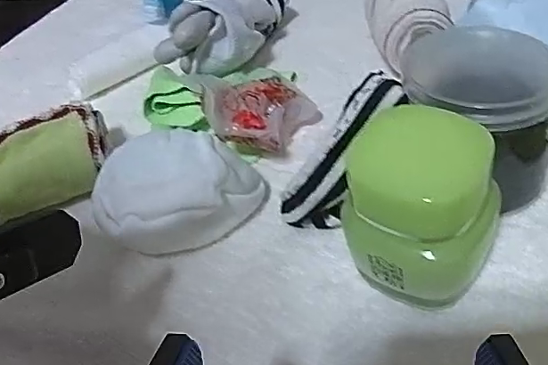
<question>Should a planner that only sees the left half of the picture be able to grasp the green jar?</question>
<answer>No</answer>
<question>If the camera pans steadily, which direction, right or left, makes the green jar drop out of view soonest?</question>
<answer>Left</answer>
